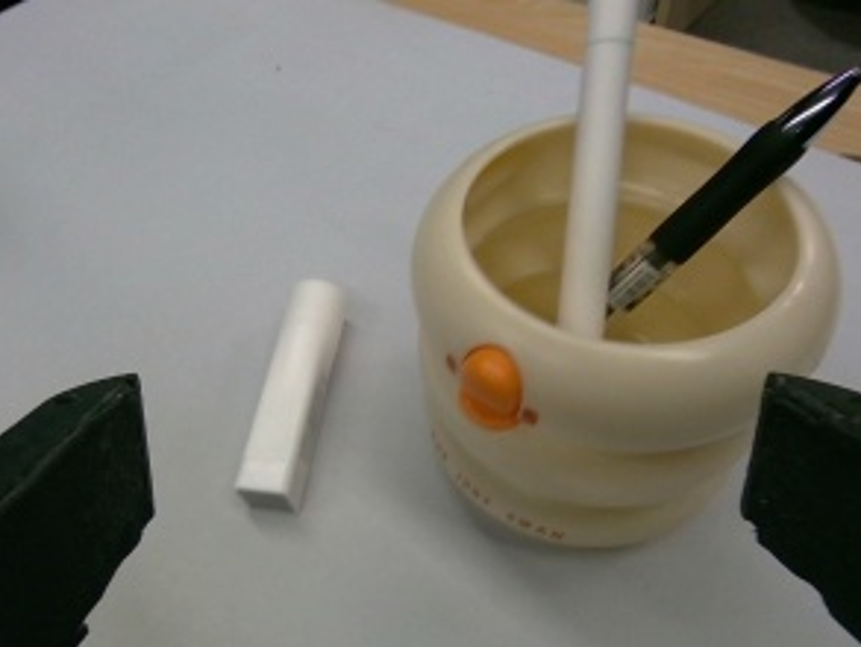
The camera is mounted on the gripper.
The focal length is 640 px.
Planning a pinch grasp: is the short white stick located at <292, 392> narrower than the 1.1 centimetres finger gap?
No
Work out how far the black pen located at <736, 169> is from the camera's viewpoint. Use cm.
14 centimetres
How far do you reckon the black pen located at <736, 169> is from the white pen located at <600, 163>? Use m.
0.03 metres
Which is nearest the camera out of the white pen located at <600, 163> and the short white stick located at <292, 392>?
The white pen
